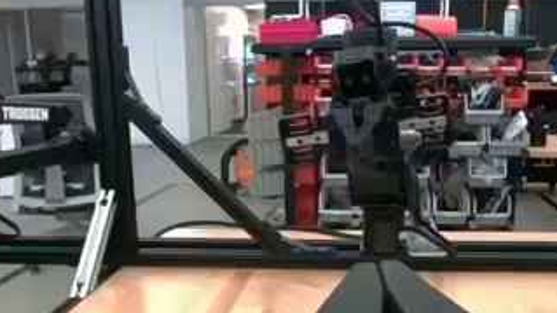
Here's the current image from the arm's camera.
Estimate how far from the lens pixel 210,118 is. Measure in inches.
203.7in

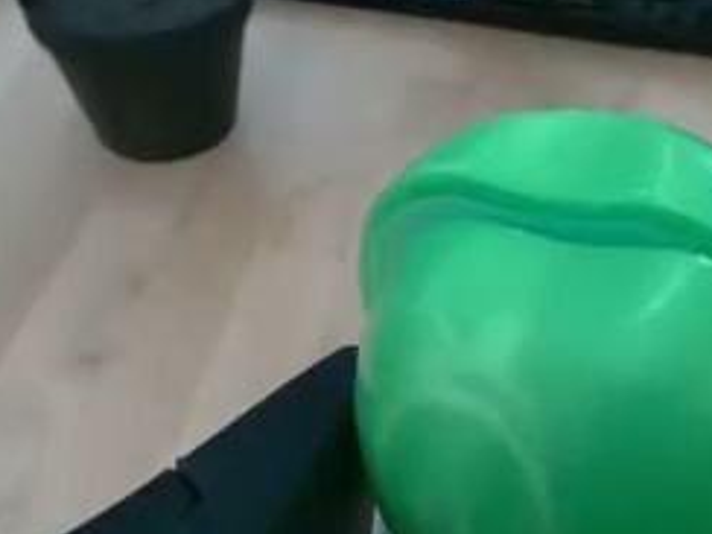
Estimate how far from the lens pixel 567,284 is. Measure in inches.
2.9in

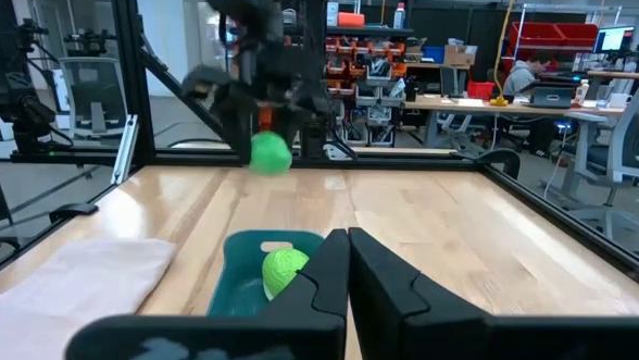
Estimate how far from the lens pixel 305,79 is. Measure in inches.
16.2in

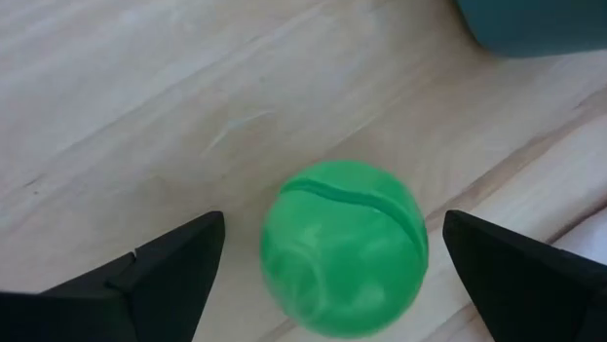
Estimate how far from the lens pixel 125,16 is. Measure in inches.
3.8in

